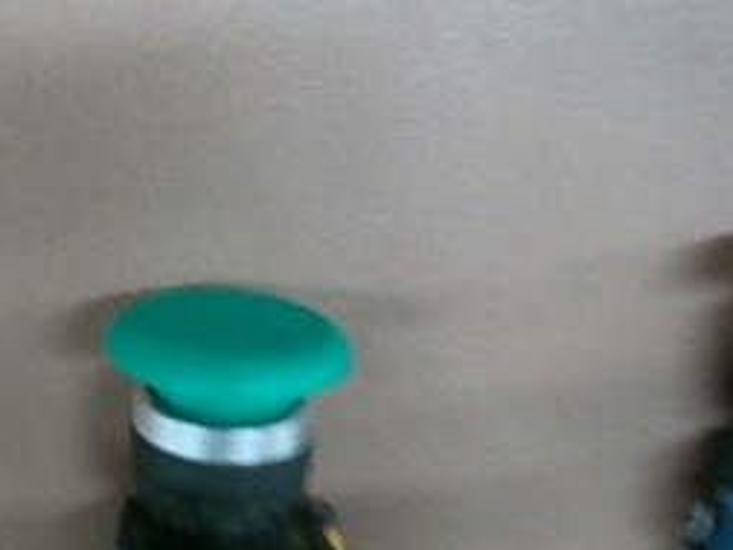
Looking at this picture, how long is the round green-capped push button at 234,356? I'd put the round green-capped push button at 234,356 at 38 mm.
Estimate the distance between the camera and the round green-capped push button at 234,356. 174 mm or so.
